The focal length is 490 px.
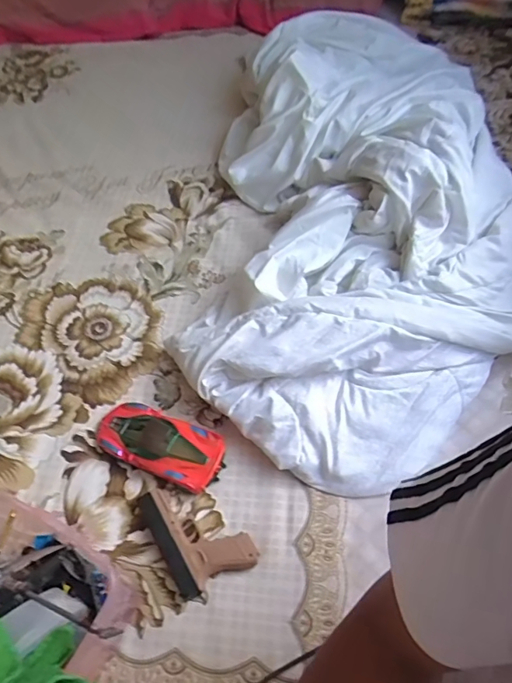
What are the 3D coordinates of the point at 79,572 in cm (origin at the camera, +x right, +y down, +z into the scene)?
(-20.2, 26.5, 55.6)

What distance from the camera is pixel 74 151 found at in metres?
1.058

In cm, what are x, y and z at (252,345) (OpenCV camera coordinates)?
(-0.5, 0.6, 64.2)

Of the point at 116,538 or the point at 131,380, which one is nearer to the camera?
the point at 116,538

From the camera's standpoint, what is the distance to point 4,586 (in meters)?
0.511

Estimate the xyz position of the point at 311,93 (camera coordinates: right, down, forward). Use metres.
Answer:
(0.097, -0.432, 0.870)

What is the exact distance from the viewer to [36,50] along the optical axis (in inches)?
51.16

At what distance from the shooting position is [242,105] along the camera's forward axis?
3.596 feet

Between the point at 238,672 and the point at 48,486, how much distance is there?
1.126 ft

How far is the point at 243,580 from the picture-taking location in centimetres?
58.2

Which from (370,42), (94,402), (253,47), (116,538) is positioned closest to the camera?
(116,538)

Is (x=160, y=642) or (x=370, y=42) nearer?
(x=160, y=642)

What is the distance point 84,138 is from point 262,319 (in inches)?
26.96

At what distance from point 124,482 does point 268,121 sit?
0.660 meters

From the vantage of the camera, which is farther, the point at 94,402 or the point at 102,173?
the point at 102,173

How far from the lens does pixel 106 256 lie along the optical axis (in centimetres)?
89.7

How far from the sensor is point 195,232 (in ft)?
3.019

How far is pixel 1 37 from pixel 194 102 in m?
0.575

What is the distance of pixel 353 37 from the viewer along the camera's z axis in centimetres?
96.4

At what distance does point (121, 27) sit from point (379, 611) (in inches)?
54.82

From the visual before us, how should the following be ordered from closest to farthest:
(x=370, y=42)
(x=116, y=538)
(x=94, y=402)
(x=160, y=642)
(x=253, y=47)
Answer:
(x=160, y=642)
(x=116, y=538)
(x=94, y=402)
(x=370, y=42)
(x=253, y=47)

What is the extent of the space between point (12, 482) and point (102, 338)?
25.2 centimetres

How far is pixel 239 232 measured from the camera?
2.959 ft
